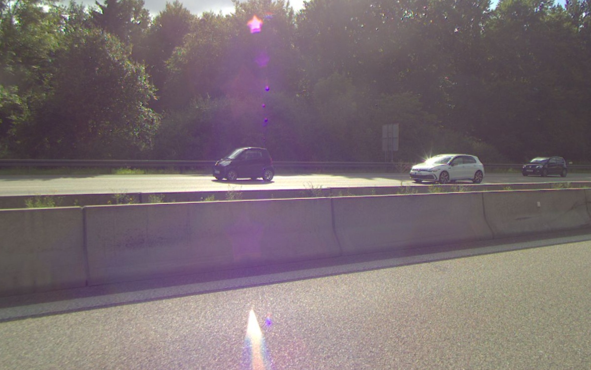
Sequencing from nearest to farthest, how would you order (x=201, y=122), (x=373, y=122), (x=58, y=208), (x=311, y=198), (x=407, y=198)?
(x=58, y=208)
(x=311, y=198)
(x=407, y=198)
(x=201, y=122)
(x=373, y=122)

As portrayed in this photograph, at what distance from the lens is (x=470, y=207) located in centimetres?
913

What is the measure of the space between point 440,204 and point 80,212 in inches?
235

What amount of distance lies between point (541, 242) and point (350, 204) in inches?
136

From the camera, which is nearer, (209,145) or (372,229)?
(372,229)

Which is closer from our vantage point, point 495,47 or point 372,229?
point 372,229

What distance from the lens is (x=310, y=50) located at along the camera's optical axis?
51.7 m

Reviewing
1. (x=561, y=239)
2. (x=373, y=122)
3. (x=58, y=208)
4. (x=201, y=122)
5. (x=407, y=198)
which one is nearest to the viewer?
(x=58, y=208)

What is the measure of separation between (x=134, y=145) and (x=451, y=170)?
19.2 m

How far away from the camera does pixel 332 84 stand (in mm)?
40464

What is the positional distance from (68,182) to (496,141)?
174 feet

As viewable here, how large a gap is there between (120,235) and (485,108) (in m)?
58.0

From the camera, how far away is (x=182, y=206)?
236 inches

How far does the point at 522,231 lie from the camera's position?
952 centimetres

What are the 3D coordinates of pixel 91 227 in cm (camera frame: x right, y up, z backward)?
(-230, -46, -540)

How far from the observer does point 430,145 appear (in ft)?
149

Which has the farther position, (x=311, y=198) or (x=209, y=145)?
(x=209, y=145)

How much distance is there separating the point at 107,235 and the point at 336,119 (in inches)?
1386

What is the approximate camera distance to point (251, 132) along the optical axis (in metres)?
36.7

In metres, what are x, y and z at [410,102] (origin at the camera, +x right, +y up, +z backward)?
(10.22, 7.19, -44.19)

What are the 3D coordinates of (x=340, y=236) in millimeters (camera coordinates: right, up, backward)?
(650, -716, -7344)

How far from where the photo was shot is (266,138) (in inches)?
1452

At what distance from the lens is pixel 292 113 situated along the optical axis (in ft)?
123
